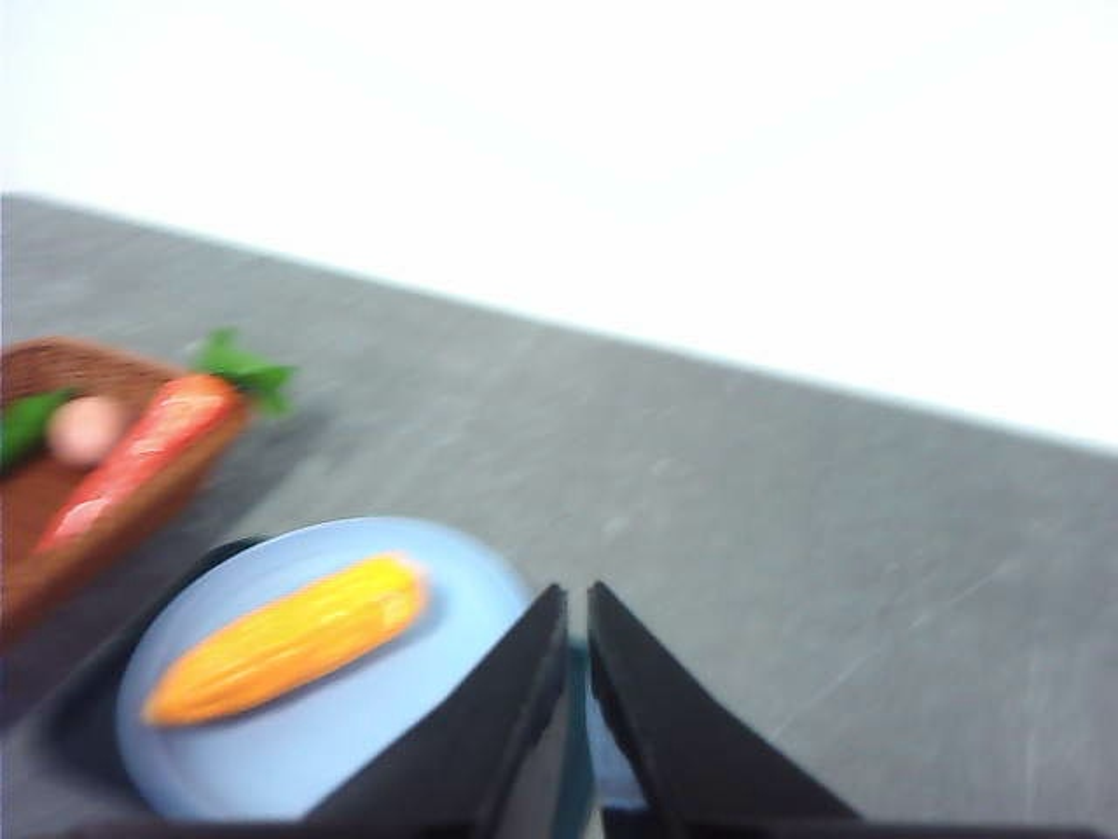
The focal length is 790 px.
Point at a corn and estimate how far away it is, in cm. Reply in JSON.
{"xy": [289, 638], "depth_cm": 39.2}
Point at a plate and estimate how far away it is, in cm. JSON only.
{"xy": [262, 745], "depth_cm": 38.6}
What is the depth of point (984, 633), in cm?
50.4
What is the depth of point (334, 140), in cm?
75.1
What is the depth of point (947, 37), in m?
0.55
